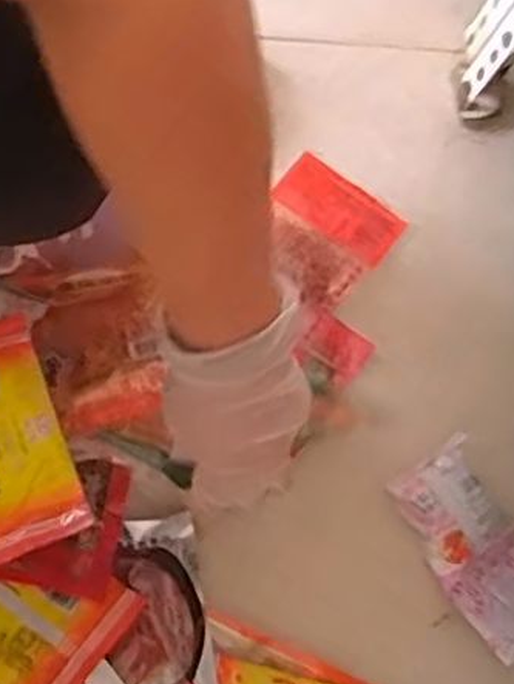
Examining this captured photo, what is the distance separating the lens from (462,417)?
0.673 meters

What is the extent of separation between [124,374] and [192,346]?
236 millimetres

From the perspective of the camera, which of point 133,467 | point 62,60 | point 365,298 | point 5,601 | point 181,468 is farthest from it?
point 365,298

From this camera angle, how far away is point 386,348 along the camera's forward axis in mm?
695

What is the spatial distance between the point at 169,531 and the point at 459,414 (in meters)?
0.228

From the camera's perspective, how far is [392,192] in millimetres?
759

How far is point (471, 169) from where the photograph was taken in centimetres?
76.5

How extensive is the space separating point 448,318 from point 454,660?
24.7cm

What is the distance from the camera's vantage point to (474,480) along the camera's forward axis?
65.2 centimetres

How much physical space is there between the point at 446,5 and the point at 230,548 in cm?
49.9

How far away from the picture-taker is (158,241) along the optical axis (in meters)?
0.366

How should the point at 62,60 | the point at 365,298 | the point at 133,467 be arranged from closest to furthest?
the point at 62,60
the point at 133,467
the point at 365,298

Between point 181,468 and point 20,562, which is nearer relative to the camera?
point 181,468

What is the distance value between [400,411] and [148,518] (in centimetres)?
20.0

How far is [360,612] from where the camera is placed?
64.1cm

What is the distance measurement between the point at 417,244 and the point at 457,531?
0.755 feet

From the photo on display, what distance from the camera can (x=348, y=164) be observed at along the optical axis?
2.491 ft

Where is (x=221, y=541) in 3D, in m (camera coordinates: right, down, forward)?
(-0.026, 0.140, 0.632)

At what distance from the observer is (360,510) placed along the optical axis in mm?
653

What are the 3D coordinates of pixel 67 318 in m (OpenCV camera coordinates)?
(-0.142, -0.017, 0.654)

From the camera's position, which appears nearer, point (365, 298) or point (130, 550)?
point (130, 550)

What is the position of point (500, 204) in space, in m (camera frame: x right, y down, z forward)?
(0.194, -0.111, 0.753)

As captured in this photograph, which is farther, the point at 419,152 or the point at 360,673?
the point at 419,152
